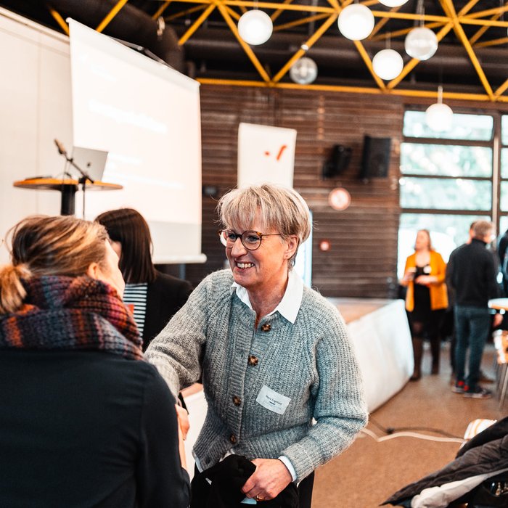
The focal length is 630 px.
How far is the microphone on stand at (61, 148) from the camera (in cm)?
379.7
